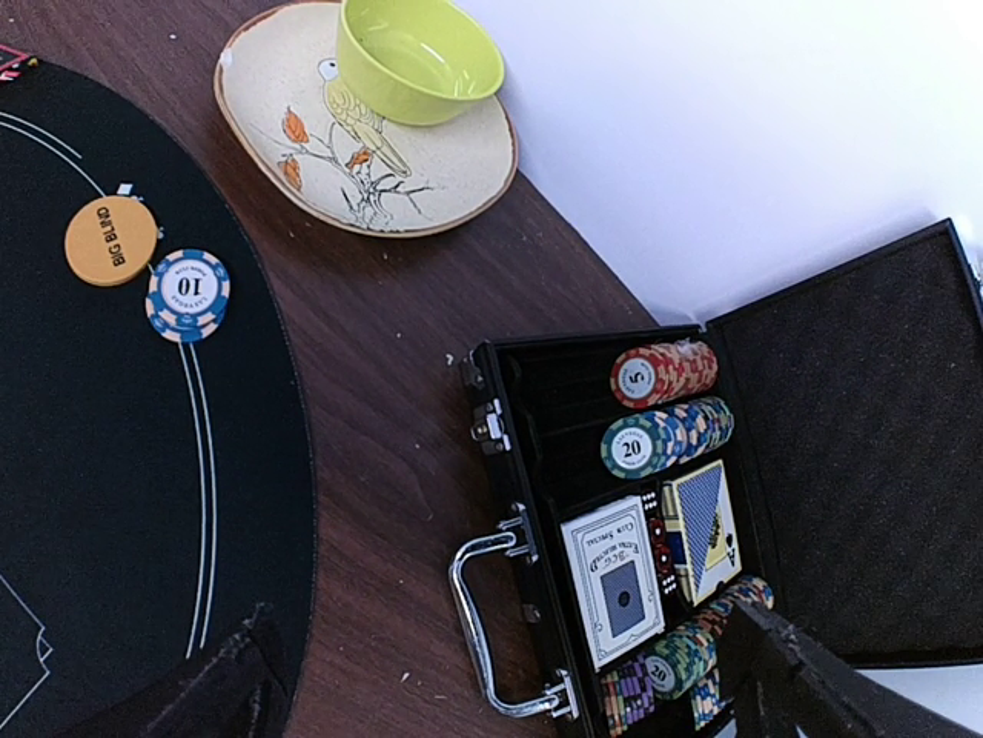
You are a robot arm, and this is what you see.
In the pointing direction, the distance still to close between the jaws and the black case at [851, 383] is 21.0 centimetres.
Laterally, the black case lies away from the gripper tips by 24.0 centimetres to the right.
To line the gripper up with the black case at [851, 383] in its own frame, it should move 24.0 centimetres to the right and 4.6 centimetres down.
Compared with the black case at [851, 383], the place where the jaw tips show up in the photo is lower.
